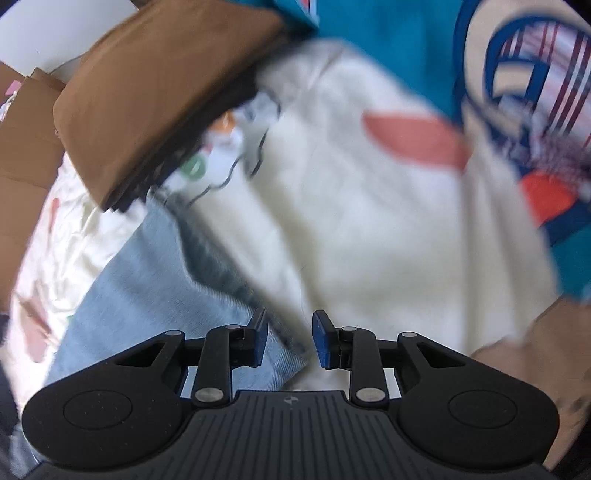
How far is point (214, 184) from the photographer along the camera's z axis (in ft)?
0.787

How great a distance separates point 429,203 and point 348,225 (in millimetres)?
62

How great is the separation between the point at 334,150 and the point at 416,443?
0.206 meters

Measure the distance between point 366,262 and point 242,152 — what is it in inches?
5.73

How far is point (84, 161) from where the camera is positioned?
8.86 inches

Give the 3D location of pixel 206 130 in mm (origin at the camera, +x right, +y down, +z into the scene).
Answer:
(-93, -126, 252)

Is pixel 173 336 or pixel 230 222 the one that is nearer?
pixel 173 336

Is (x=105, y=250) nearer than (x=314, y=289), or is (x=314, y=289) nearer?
(x=314, y=289)

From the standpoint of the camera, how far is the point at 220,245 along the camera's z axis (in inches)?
8.89

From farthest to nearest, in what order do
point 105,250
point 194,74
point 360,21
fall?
point 105,250
point 194,74
point 360,21

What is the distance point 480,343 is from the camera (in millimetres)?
146

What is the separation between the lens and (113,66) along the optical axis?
0.722 feet

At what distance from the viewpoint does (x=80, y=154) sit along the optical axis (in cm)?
22.6

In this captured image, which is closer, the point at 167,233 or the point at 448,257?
the point at 448,257

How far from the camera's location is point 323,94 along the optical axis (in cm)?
22.1

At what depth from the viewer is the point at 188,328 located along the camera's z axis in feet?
0.681

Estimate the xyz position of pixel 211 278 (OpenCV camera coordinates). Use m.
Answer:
(-0.070, 0.021, 0.218)

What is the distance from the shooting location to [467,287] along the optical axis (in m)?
0.157

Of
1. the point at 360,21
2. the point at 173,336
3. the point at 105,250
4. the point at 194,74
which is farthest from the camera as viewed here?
the point at 105,250

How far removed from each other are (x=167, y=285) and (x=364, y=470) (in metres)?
0.229

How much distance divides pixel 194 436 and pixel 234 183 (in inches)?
8.55

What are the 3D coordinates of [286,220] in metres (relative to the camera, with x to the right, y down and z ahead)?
(-0.008, -0.024, 0.212)

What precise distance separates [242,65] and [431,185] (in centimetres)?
20.7
